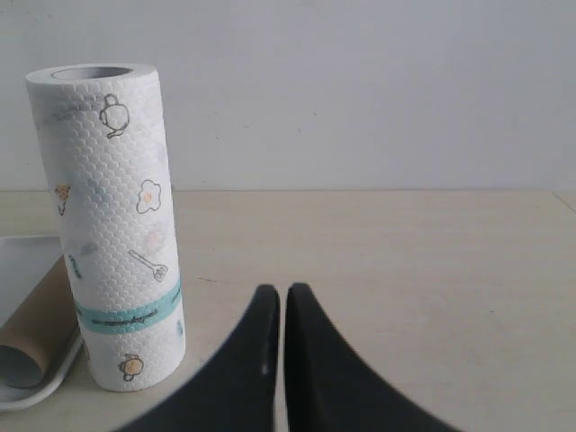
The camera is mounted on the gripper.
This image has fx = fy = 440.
- forward reach from the jaw tips to the cardboard tube at (39, 330): 21.4 cm
- end effector centering move for the cardboard tube at (39, 330): left by 20.4 cm, down by 16.4 cm
- the paper towel roll at (96, 112) L-R distance from jaws: left by 11.4 cm
- wrist frame vert delta from the tool axis to the paper towel roll at (96, 112): up by 2.5 cm
- the paper towel roll at (96, 112) offset from the fingertips along pointing direction: 17.4 cm
